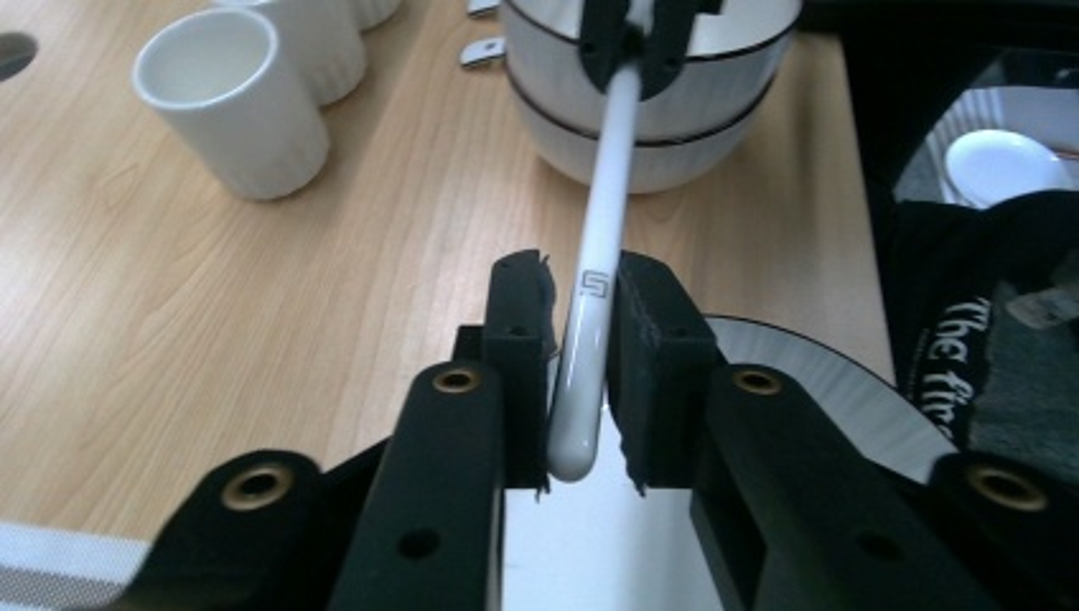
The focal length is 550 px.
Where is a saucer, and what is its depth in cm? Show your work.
Location: (1001, 166)
Edge pixels: (951, 176), (1050, 152)
Size in the image = sqrt((1050 - 951)**2 + (176 - 152)**2) = 102 px
Actual size ~ 20.0 cm
Distance = focal length * actual size / size in the image = 550 * 20.0 / 102 = 107.8 cm
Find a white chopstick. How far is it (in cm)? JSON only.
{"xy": [578, 388], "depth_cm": 9.6}
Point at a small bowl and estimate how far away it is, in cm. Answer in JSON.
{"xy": [673, 159], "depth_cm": 21.7}
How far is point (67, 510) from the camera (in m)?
0.218
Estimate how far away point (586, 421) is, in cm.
9.3
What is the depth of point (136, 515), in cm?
21.6
